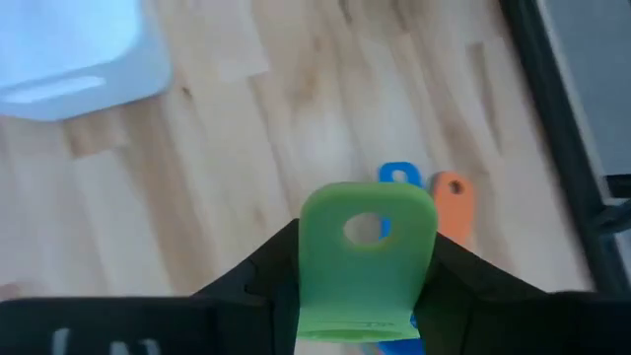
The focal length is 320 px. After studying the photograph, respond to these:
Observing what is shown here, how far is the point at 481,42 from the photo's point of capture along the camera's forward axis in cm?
29.1

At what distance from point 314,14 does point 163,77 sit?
14.0 cm

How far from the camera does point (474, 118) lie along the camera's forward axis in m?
0.285

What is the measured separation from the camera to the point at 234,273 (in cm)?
6.7

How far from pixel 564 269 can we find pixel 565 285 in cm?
1.4

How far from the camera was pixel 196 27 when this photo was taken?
10.69 inches

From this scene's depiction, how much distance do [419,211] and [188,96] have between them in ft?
0.813

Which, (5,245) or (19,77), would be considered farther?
(5,245)

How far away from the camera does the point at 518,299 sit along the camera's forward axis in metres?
0.051

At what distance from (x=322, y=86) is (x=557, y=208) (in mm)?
238

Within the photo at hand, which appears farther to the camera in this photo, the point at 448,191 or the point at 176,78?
the point at 176,78

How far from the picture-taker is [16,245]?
0.247 metres

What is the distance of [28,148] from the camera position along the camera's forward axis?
251mm

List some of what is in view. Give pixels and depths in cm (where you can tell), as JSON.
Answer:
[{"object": "green plastic measuring cup", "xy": [367, 258], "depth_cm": 8.0}, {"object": "blue handle", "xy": [398, 177]}, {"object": "orange handle", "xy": [453, 200], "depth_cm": 21.5}]

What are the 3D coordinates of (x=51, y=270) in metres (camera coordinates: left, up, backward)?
(0.210, -0.072, -0.248)

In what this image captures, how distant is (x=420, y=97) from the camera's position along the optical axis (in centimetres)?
28.3

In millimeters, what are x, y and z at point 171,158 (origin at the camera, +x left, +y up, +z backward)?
(122, 17, -263)

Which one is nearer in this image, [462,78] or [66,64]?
[66,64]
